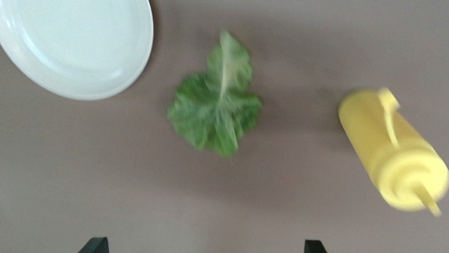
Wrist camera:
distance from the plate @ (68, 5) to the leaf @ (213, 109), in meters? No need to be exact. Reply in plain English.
Taking depth into account, the plate @ (68, 5) and the leaf @ (213, 109) are 0.22 meters apart.
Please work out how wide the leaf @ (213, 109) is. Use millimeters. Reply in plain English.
To fit around the leaf @ (213, 109), the fingers should spread 108 millimeters.
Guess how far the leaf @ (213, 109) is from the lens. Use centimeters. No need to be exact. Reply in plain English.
The camera is separated from the leaf @ (213, 109) by 44 centimeters.
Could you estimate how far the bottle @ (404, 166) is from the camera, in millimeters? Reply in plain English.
The distance from the camera to the bottle @ (404, 166) is 295 millimeters.
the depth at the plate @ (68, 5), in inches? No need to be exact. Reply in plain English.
The depth of the plate @ (68, 5) is 16 inches.
